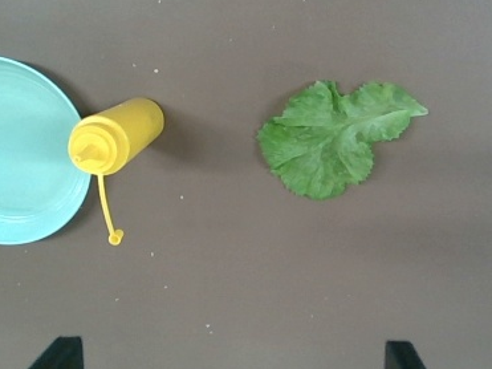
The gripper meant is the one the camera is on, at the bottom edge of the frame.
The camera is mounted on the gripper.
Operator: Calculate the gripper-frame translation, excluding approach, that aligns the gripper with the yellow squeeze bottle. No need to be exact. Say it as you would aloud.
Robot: left by eleven centimetres / up by six centimetres
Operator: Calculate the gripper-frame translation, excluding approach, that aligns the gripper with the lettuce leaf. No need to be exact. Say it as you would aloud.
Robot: right by six centimetres / up by four centimetres
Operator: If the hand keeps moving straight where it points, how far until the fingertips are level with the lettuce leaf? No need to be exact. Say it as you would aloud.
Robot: thirty-seven centimetres
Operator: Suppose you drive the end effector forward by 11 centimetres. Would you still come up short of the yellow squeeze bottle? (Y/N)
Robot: Y
